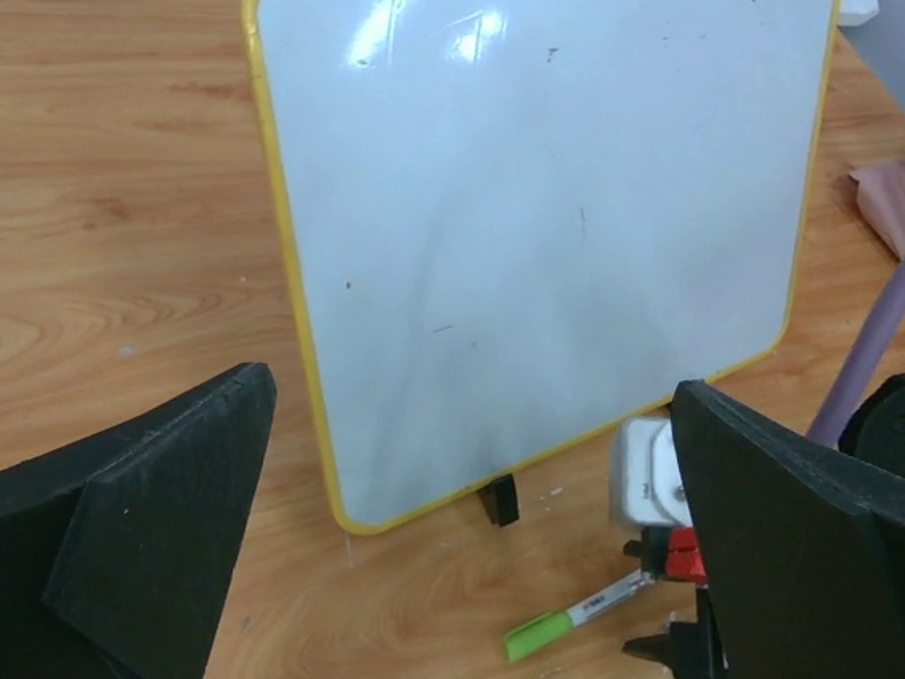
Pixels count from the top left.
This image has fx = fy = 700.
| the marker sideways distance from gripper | 42 mm to the right |
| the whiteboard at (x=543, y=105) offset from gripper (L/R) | 30 mm to the right |
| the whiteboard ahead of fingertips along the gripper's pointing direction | 197 mm |
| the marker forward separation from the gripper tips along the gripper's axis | 26 mm |
